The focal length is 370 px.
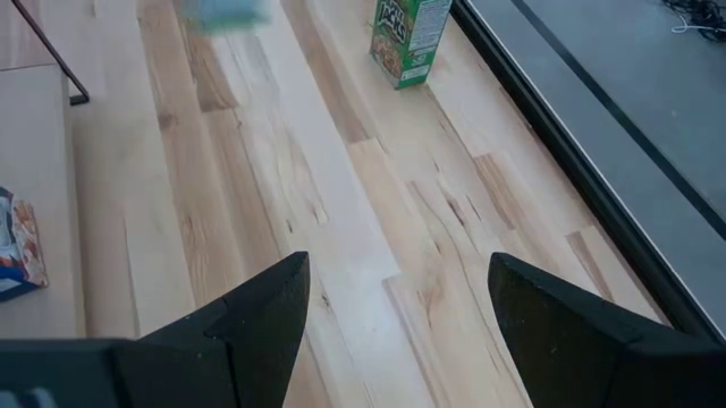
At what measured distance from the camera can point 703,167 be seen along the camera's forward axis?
171.1 cm

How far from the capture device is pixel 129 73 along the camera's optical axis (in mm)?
413

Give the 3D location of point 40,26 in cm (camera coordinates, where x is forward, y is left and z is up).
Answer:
(42.9, 38.6, 21.3)

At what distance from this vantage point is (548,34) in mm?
2066

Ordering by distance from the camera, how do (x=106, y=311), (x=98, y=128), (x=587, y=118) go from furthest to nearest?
(x=587, y=118), (x=98, y=128), (x=106, y=311)

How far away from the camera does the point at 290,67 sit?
1.462 ft

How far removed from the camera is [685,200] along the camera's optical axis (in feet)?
5.26

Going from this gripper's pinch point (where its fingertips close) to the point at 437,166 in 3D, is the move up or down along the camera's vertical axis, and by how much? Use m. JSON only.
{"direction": "up", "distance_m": 0.063}

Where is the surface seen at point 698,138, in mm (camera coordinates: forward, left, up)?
(1799, -1634, 337)

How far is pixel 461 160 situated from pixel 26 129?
41.0cm

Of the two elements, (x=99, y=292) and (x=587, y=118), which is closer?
(x=99, y=292)

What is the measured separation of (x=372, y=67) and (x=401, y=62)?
2.34 inches

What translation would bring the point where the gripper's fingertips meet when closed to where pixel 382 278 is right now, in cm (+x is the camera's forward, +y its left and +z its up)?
(22.8, -0.3, -4.7)

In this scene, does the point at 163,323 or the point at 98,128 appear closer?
the point at 163,323

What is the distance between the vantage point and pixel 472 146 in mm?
421

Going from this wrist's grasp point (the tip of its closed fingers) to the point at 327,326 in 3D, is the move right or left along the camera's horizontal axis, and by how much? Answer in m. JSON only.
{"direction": "left", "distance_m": 0.045}

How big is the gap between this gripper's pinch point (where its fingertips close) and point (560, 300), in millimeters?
46

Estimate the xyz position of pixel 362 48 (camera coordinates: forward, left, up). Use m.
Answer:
(0.476, 0.007, 0.206)

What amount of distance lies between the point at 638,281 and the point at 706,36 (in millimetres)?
2838

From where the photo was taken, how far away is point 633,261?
1.215 feet

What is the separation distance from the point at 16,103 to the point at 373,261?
35.0 cm

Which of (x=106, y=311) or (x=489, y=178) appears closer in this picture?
(x=106, y=311)

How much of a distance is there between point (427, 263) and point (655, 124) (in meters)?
2.07

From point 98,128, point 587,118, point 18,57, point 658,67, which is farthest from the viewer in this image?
point 658,67

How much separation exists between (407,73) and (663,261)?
0.33 m

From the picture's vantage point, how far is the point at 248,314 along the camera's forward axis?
0.07 m

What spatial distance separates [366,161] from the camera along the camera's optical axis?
39.5cm
